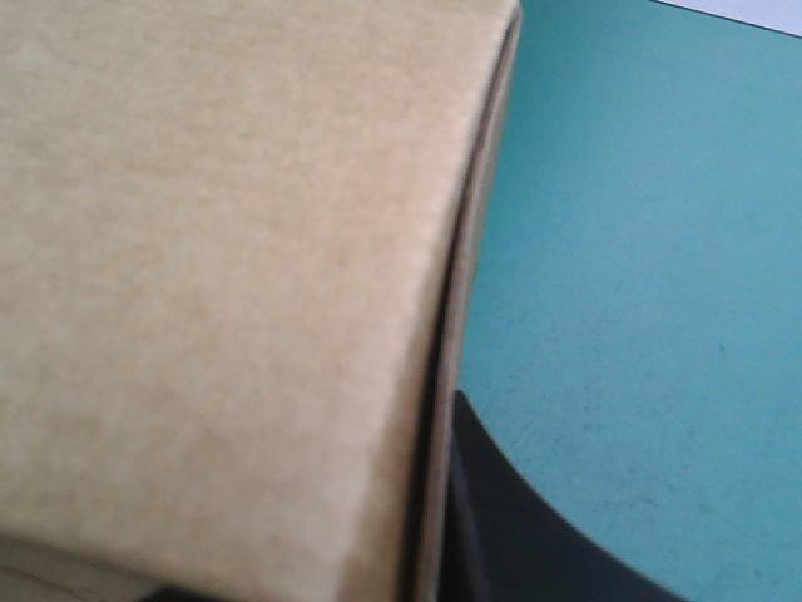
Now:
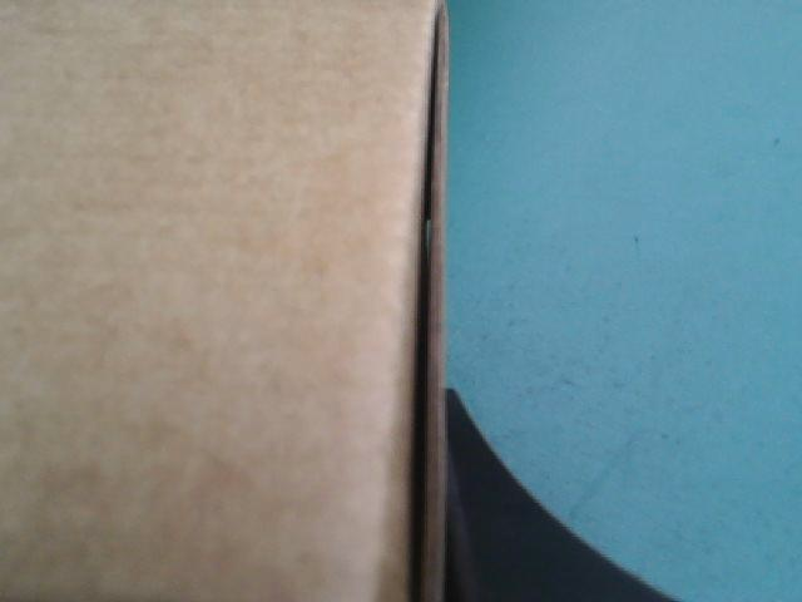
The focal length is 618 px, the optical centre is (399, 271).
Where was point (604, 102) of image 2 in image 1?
[687, 205]
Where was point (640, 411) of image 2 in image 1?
[731, 542]
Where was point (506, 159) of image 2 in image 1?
[584, 255]
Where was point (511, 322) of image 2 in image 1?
[587, 427]
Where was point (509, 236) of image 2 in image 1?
[585, 334]
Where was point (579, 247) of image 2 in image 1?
[661, 352]
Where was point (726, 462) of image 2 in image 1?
out of view
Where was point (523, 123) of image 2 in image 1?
[601, 220]
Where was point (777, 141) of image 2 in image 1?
out of view
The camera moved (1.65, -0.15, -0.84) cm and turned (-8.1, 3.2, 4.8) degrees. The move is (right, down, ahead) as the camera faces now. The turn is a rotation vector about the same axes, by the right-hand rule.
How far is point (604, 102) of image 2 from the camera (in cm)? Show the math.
In image 1: (687, 205)
Lens distortion: small
Without the rotation = (687, 205) rotated by (8.1, -3.2, -4.8) degrees = (643, 95)
Parallax in x = 643 - 604 = 39 px
Pixels from centre = 643 - 399 = 244 px
Depth = (focal length * move right - pixels from centre * move ahead) / parallax = (618 * 1.65 - 244 * (-0.84)) / 39 = (1019.7 - (-204.96)) / 39 = 1224.66 / 39 = 31.4 cm
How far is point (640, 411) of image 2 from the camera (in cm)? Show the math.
In image 1: (731, 542)
Lens distortion: small
Without the rotation = (731, 542) rotated by (8.1, -3.2, -4.8) degrees = (690, 413)
Parallax in x = 690 - 640 = 50 px
Pixels from centre = 690 - 399 = 291 px
Depth = (focal length * move right - pixels from centre * move ahead) / parallax = (618 * 1.65 - 291 * (-0.84)) / 50 = (1019.7 - (-244.44)) / 50 = 1264.14 / 50 = 25.3 cm
